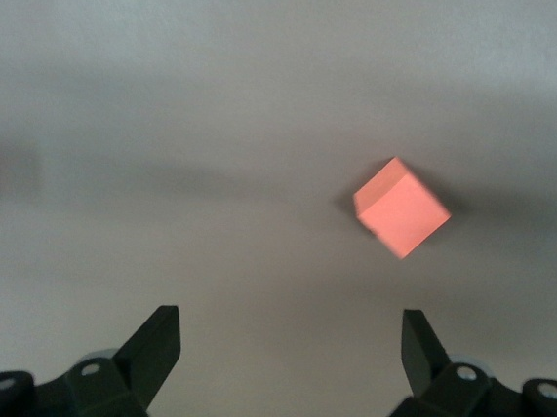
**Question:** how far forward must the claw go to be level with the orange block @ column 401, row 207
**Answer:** 17.4 centimeters forward.

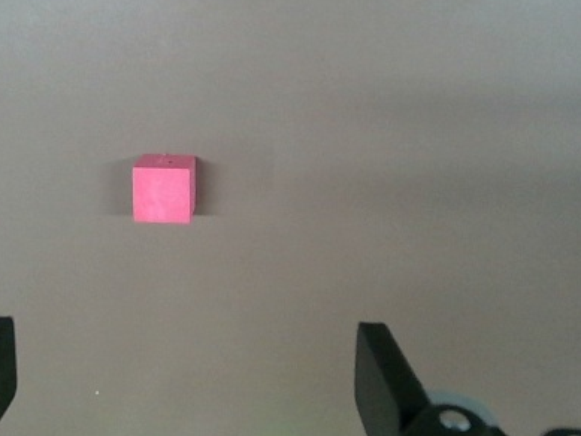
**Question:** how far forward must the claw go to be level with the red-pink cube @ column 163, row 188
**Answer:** 43.3 centimeters forward.

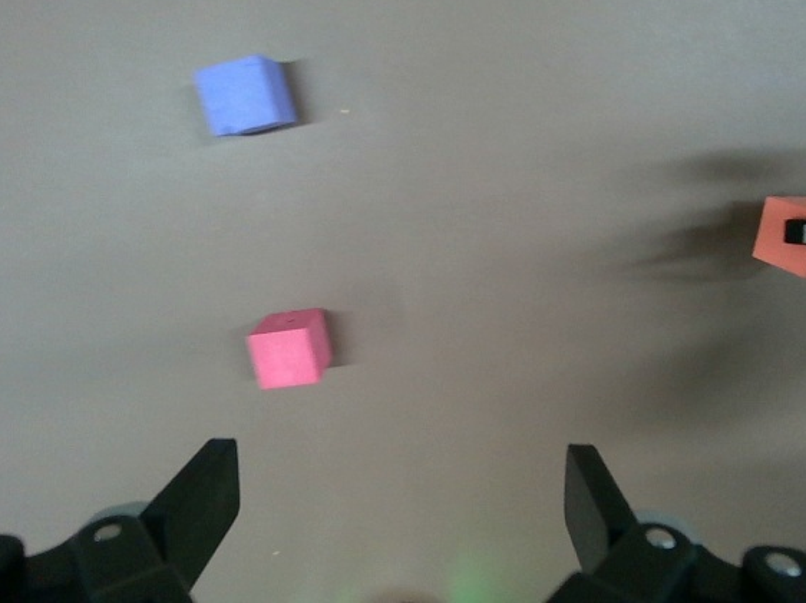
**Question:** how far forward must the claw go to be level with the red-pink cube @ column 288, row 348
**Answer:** 37.6 centimeters forward.

